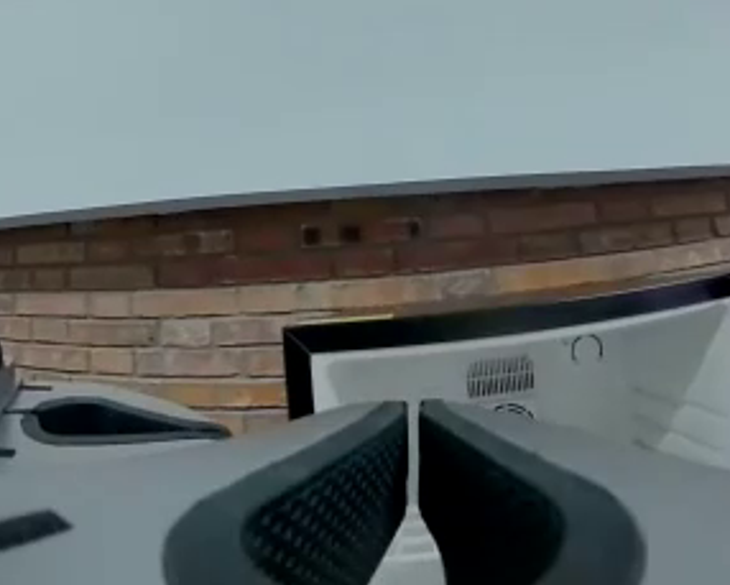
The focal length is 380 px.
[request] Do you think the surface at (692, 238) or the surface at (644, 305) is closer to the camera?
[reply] surface at (644, 305)
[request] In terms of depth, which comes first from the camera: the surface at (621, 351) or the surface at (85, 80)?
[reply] surface at (621, 351)
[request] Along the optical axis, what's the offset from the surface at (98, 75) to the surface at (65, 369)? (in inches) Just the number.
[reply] 5.6
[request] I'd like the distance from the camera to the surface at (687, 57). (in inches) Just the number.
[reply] 21.1
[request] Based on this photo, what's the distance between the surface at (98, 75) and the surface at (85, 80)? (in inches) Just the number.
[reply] 1.3
